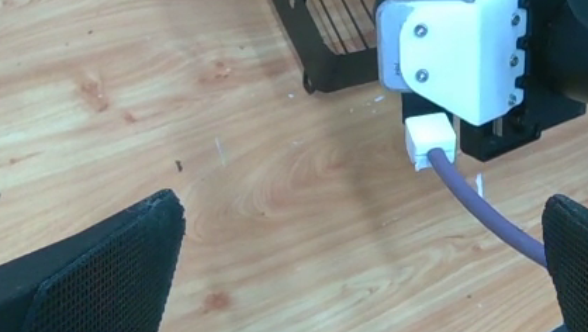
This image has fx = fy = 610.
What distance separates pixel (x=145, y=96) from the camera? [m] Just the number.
0.444

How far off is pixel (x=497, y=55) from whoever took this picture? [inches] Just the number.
10.2

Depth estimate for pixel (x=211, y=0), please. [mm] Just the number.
490

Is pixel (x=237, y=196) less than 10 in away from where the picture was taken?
no

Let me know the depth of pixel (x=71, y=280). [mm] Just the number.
99

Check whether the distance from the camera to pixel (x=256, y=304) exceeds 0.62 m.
no

